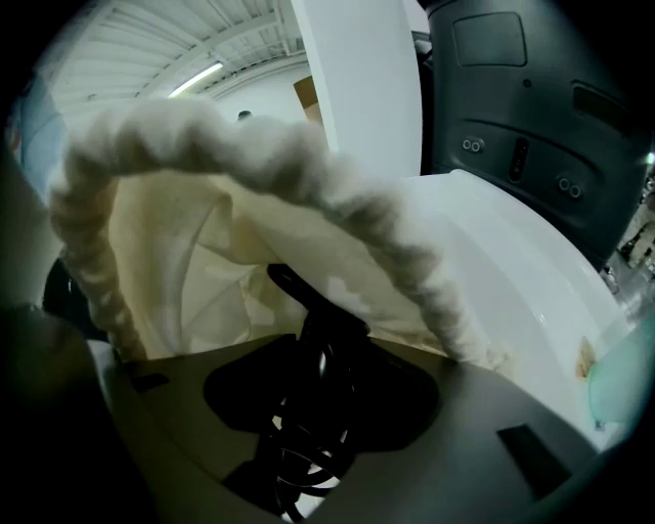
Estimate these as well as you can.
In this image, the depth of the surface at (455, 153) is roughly 28.0 centimetres.
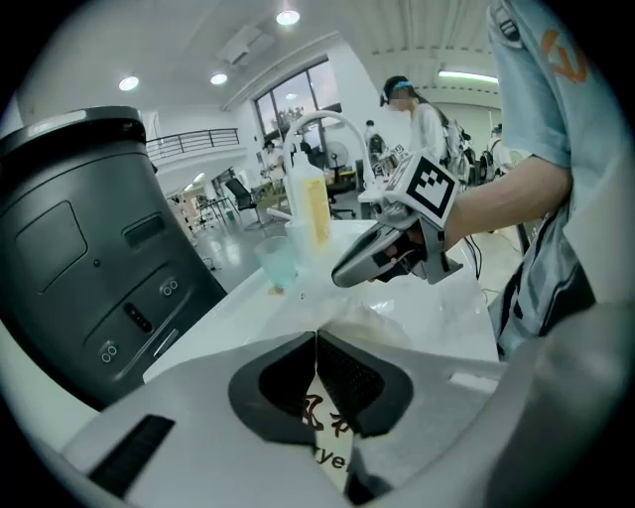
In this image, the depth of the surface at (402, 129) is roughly 262.6 centimetres.
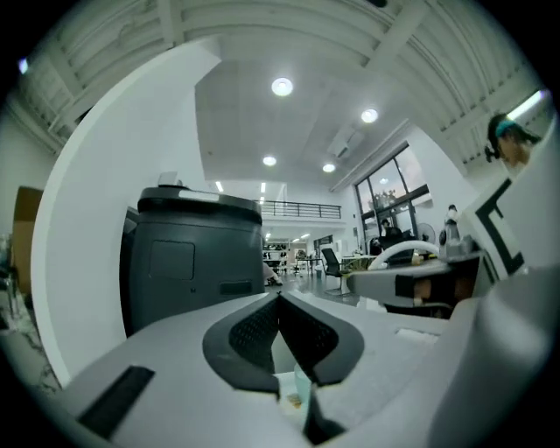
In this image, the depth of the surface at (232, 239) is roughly 46.5 centimetres.
